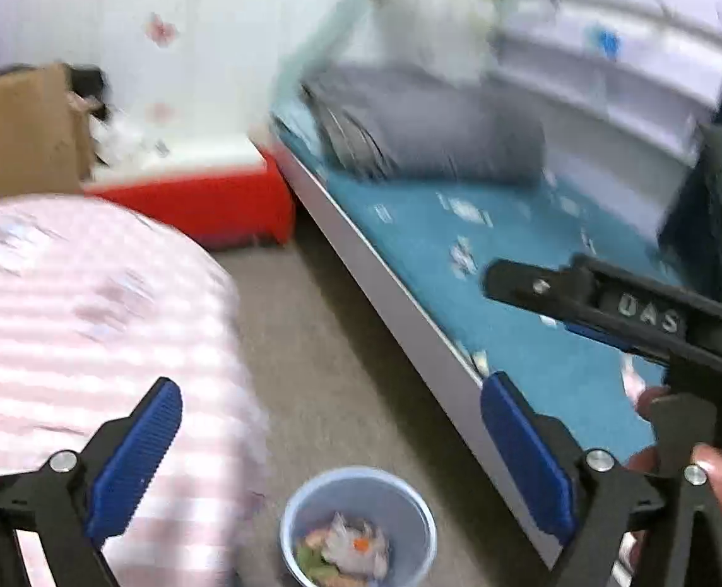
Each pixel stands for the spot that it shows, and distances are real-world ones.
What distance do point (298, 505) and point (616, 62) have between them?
5.905 ft

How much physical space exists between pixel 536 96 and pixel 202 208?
63.29 inches

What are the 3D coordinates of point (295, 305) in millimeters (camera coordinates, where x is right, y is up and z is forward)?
(-224, -41, 1315)

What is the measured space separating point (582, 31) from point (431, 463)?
5.860 feet

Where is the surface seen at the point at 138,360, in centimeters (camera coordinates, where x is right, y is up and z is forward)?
(-12.9, -4.1, 19.8)

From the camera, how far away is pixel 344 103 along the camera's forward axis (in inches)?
45.99

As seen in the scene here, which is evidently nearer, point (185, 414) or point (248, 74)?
point (185, 414)

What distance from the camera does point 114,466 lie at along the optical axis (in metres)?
0.066

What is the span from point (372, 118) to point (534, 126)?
67.1 cm

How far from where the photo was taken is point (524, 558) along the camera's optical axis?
2.350 ft

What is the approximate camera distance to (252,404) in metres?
0.214

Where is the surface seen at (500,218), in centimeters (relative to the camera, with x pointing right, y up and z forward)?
(43.3, 22.4, 112.8)

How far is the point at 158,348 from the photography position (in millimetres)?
209

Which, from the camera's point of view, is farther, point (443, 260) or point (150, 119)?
point (150, 119)

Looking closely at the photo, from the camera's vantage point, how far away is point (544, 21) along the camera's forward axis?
138.6 centimetres

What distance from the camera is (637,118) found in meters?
1.134

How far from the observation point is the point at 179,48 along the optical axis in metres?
1.164

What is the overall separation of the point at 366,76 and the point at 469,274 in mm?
943

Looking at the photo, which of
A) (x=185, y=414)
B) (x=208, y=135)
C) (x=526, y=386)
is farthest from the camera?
(x=208, y=135)

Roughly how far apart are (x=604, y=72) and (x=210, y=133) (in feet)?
5.615

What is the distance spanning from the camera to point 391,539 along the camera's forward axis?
675 mm

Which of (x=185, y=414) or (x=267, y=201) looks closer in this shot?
(x=185, y=414)

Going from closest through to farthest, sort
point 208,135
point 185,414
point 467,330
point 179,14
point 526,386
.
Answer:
point 185,414 → point 526,386 → point 467,330 → point 179,14 → point 208,135
